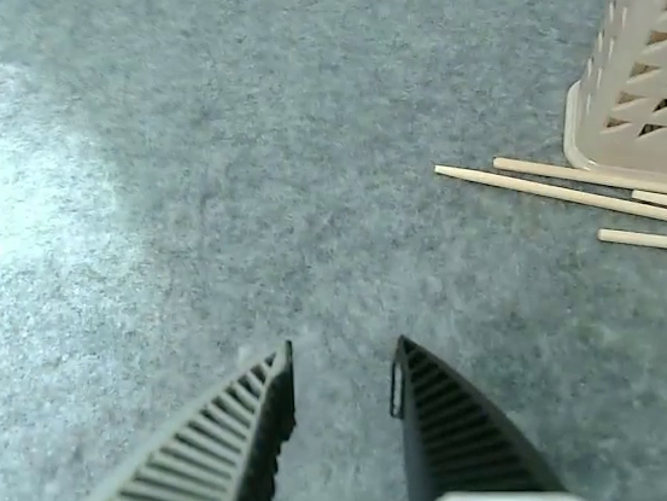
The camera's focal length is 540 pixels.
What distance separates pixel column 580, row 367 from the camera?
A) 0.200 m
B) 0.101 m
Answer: A)
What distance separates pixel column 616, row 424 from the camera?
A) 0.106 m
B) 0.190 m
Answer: B)
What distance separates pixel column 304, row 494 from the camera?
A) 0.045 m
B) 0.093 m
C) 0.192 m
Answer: C)
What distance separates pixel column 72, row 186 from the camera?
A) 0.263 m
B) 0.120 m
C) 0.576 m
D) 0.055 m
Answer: A)
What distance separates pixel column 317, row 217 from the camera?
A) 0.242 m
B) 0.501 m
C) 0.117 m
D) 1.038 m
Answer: A)
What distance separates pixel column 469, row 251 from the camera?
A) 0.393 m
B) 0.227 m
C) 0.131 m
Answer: B)
